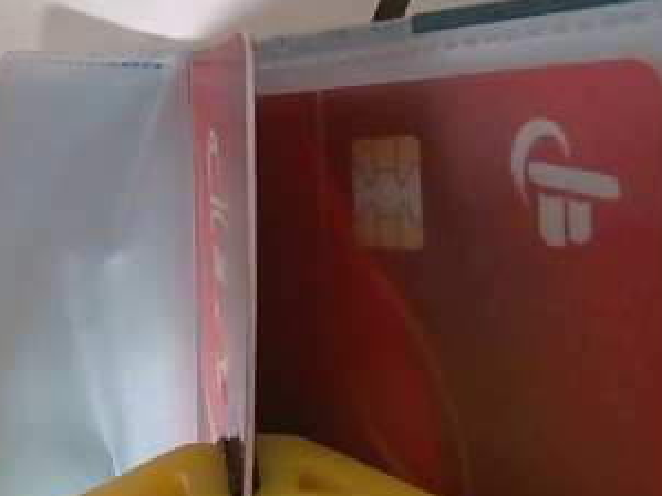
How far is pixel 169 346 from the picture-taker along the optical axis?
0.130 m

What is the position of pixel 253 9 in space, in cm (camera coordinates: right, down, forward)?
(-1.0, -3.2, 11.6)

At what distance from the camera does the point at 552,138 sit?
8.4 centimetres

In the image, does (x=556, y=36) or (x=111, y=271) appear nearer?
(x=556, y=36)

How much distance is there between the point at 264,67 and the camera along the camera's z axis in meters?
0.110

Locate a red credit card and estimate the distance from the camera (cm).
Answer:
[224, 226], 10.4 cm

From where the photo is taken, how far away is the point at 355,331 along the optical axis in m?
0.102

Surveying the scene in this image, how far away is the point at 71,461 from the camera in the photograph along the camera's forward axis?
14.2 cm

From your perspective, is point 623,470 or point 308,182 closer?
point 623,470

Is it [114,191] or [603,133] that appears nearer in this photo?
[603,133]

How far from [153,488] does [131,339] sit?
58 millimetres

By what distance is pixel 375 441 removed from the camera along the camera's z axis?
0.102m

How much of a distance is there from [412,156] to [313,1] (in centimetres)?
2.8

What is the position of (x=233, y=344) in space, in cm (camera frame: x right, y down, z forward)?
(-1.1, 1.1, 9.7)

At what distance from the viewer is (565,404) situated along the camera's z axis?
86mm

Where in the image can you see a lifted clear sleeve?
[76, 315]

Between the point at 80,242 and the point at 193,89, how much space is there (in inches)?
1.39

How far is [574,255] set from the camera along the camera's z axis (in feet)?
0.274

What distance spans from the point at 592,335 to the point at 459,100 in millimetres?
26
